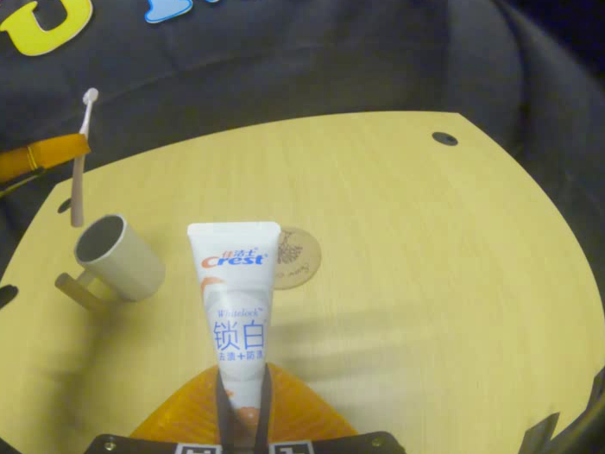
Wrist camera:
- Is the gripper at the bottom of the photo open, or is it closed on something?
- Closed on something
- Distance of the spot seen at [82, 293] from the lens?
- Approximately 0.259 metres.
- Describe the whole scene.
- A gripper with orange fingers holds a white Crest toothpaste tube over a pale wooden table. A light-coloured mug lies on its side to the left, near a second orange gripper holding a toothbrush, and a round flat piece lies behind the tube. Dark fabric hangs behind the table, with parts of colourful letters at the top.
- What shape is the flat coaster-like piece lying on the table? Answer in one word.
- Round
